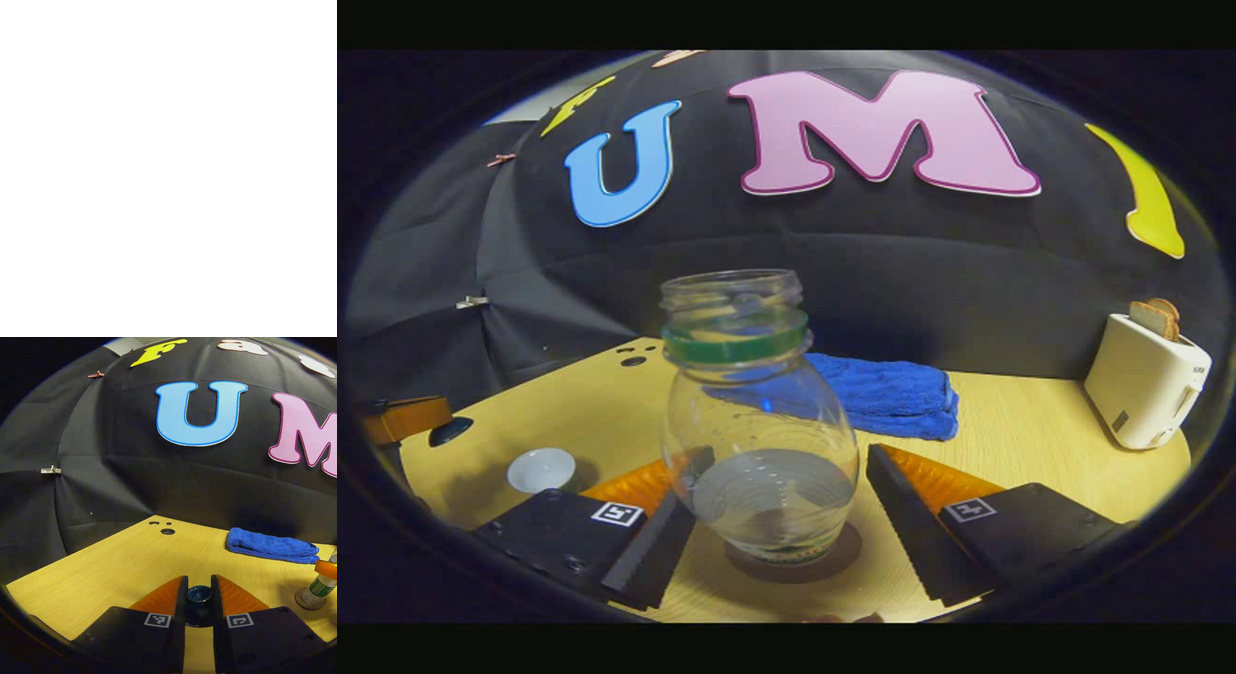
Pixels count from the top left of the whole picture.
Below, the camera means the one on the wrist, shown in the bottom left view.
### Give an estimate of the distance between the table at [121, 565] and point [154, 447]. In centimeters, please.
Straight line: 47.4 centimeters.

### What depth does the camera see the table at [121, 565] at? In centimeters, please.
Roughly 34.2 centimeters from the viewpoint.

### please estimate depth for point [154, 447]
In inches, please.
Around 21.2 inches.

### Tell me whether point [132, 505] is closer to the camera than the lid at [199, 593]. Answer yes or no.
no

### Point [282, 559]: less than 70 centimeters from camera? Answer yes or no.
yes

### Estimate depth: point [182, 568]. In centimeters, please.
It's 34.8 centimeters away.

